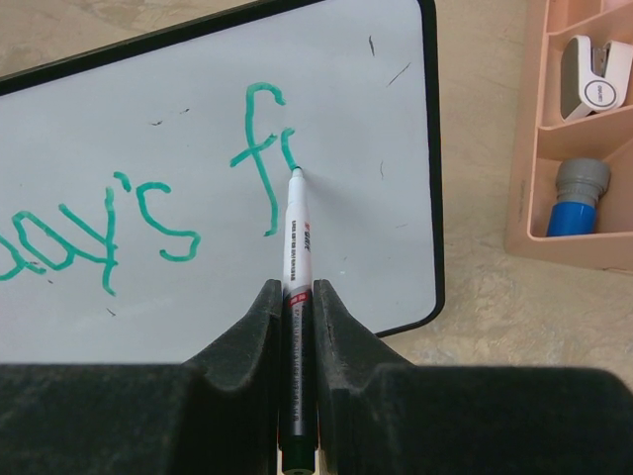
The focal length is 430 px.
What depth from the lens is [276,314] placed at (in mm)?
110

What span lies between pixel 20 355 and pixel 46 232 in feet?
0.32

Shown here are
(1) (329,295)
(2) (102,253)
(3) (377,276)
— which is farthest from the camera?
(3) (377,276)

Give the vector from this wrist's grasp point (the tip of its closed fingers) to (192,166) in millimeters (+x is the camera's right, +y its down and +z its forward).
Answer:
(-49, -49, 39)

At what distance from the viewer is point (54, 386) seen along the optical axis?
33mm

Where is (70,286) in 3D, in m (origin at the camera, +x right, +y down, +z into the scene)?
(-0.129, 0.026, 0.219)

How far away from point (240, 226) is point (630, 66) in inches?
11.55

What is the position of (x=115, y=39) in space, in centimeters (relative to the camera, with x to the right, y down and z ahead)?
(-18.8, -18.5, 39.6)

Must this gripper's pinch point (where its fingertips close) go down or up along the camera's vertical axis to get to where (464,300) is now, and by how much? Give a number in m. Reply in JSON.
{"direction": "down", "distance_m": 0.028}

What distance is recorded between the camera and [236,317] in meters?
0.25

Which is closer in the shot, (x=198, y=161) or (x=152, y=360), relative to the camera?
(x=198, y=161)

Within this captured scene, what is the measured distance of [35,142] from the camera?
0.17 metres

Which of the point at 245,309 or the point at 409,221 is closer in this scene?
the point at 409,221

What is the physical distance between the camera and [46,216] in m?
0.19

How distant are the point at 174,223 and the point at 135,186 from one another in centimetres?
2.5

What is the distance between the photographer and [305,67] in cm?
17.0

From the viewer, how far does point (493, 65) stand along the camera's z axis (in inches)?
14.44

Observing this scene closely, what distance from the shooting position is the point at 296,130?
0.607ft

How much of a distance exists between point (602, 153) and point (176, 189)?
0.961 ft

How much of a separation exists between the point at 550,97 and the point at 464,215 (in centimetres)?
10.5

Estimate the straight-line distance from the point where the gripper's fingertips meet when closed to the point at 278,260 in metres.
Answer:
0.08

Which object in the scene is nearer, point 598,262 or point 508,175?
point 598,262

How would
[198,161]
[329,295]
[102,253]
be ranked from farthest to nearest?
[102,253], [198,161], [329,295]

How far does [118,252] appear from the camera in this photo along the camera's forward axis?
211mm

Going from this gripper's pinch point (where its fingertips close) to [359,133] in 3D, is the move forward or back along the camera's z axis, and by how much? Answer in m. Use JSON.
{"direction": "forward", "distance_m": 0.041}

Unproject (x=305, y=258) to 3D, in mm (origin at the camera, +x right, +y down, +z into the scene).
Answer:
(-4, 8, 152)
